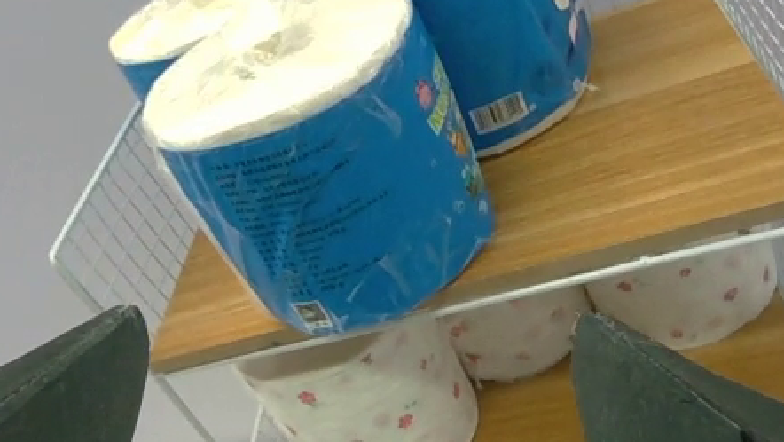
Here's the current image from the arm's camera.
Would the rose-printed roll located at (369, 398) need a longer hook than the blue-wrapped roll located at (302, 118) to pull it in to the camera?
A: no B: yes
B
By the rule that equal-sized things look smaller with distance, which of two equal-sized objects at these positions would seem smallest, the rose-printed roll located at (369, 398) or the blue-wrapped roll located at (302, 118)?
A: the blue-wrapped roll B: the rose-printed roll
B
